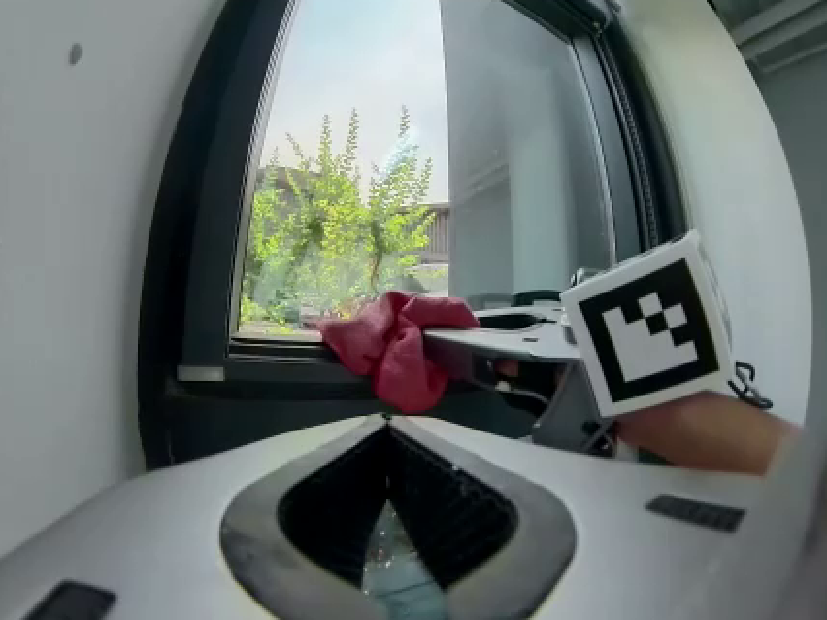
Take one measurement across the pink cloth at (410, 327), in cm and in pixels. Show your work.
Actual size ≈ 8.0 cm
Endpoints: (366, 374), (438, 298)
Size in pixels = √((438 − 366)² + (374 − 298)²) = 105 px
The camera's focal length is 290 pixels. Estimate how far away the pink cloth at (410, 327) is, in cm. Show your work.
Distance from the camera = focal length × actual size ÷ size in pixels = 290 × 8.0 ÷ 105 = 22.1 cm
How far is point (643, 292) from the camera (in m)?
0.099
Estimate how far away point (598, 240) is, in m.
0.533
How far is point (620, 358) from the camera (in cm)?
10.6
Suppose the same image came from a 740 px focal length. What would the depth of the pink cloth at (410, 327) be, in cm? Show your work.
Distance from the camera = focal length × actual size ÷ size in pixels = 740 × 8.0 ÷ 105 = 56.4 cm
